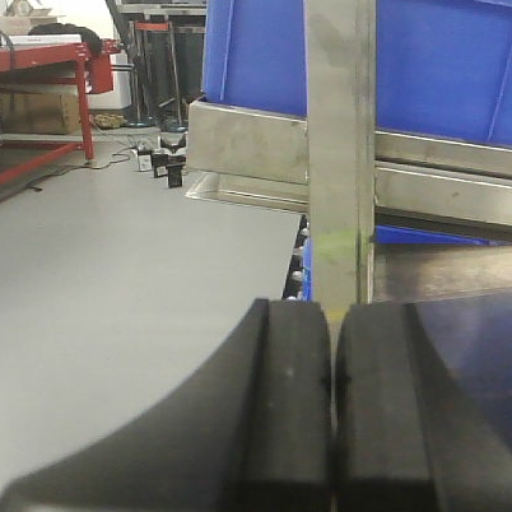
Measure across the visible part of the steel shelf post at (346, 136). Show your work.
Physical size ≈ 6.6 cm
Endpoints: (307, 136), (375, 136)
Size in pixels = 375 − 307 = 68 px
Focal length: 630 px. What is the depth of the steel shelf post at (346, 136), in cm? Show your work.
Distance = focal length × physical size / size in pixels = 630 × 6.6 / 68 = 61.1 cm
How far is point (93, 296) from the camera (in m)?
2.13
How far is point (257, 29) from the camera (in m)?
0.68
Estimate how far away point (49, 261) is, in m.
2.42
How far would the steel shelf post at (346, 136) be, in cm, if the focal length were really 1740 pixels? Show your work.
Distance = focal length × physical size / size in pixels = 1740 × 6.6 / 68 = 168.9 cm
